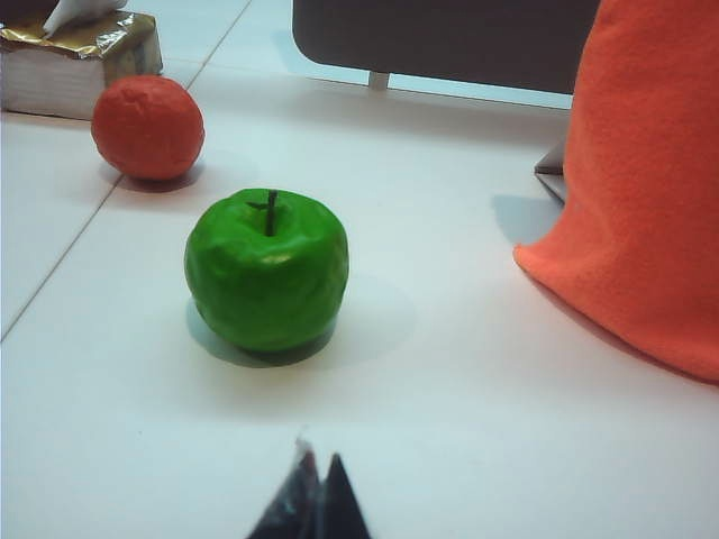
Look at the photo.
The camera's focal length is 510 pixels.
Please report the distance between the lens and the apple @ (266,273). ~8.8 inches
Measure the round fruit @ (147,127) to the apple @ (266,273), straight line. ~7.2 inches
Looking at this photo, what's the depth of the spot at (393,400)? ~10.0 inches
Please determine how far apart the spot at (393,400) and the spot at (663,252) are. ~6.6 inches
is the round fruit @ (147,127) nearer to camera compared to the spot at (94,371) no
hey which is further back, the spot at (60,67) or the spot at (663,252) the spot at (60,67)
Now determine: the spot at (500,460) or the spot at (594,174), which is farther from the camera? the spot at (594,174)
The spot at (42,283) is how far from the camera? ~11.4 inches
